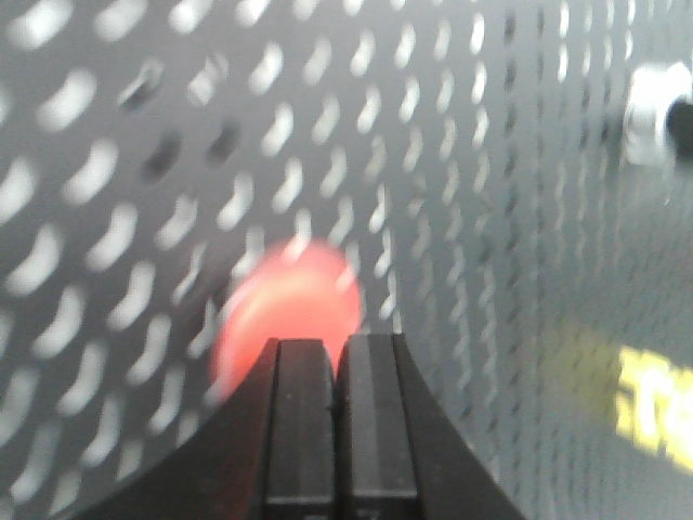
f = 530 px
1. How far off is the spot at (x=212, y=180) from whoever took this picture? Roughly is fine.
Around 14cm.
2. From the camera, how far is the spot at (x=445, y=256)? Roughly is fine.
Around 20cm.
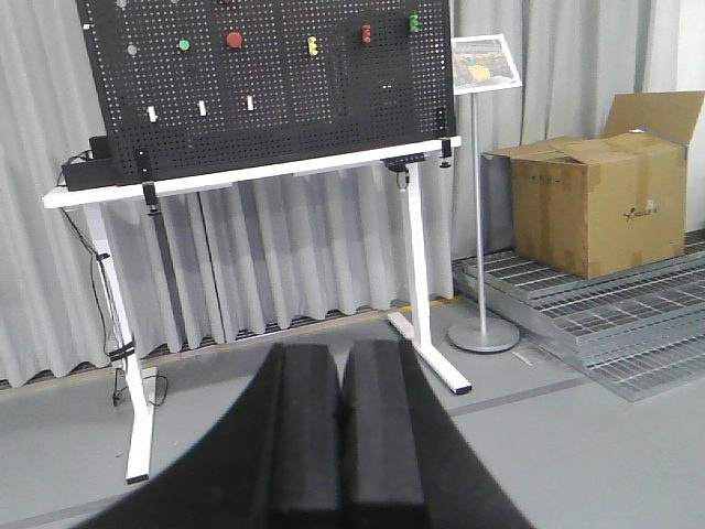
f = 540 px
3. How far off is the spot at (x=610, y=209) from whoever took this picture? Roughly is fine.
Around 208cm.
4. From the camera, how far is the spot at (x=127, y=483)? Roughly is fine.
Around 158cm.
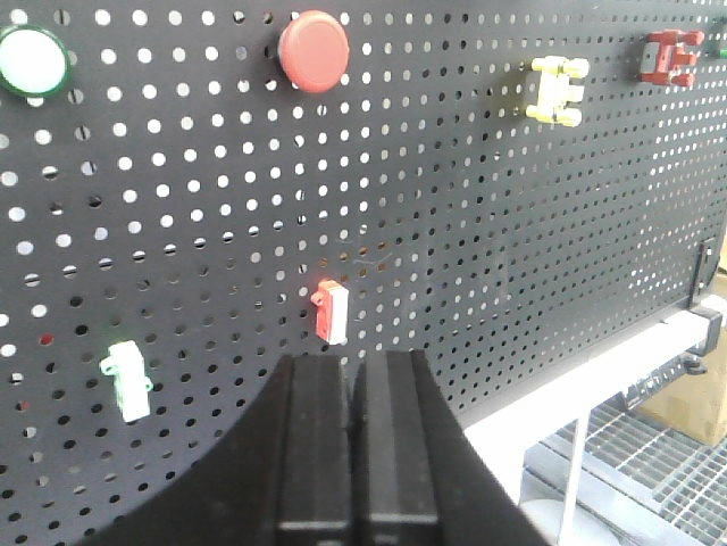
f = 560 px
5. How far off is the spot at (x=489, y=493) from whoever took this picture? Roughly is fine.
Around 7cm.
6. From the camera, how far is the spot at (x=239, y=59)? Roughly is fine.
Around 28cm.
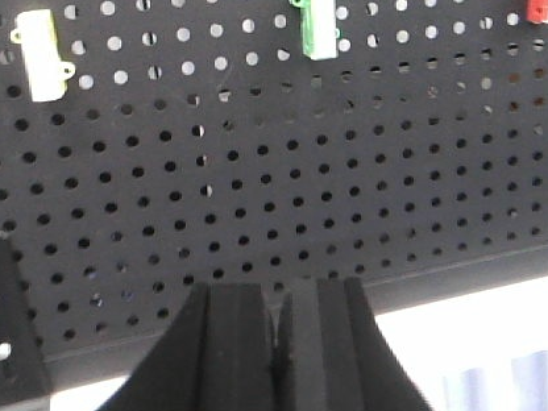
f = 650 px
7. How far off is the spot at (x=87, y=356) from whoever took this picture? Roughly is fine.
Around 35cm.
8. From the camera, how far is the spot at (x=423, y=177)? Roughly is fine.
Around 36cm.
